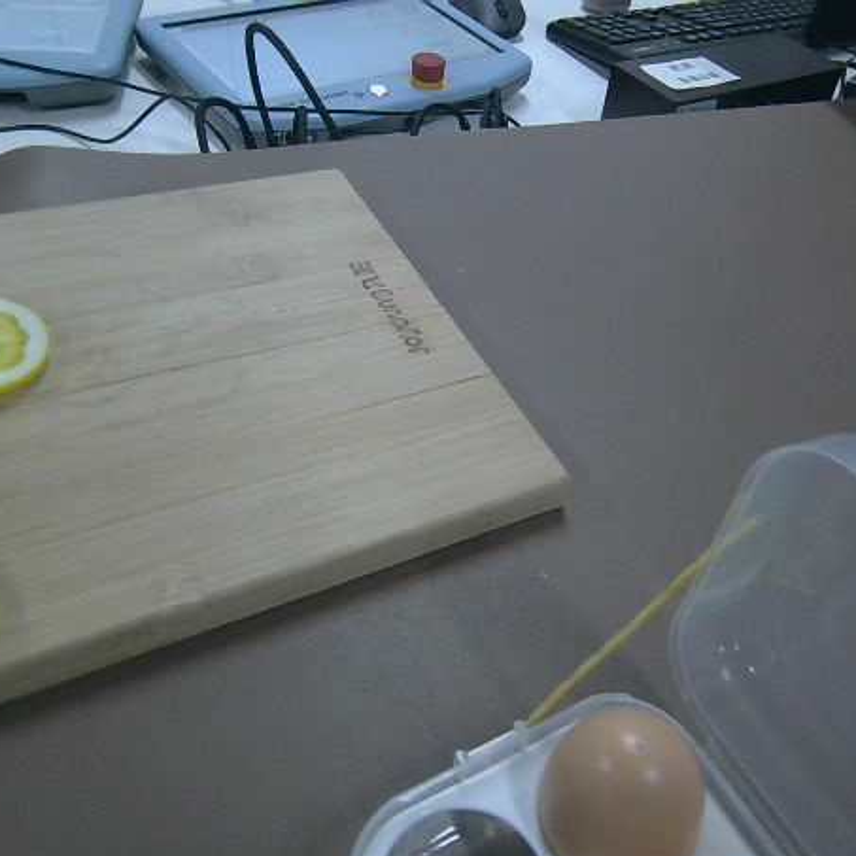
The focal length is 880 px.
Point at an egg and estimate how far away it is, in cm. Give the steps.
Position in the image: (620, 794)
Endpoints: (549, 762), (698, 836)
Size in pixels = sqrt((698 - 549)^2 + (836 - 762)^2) = 166 px
Actual size ≈ 4.0 cm
Depth = focal length * actual size / size in pixels = 880 * 4.0 / 166 = 21.2 cm
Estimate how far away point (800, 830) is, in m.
0.265
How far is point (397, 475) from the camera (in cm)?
32.3
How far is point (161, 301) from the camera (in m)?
0.373
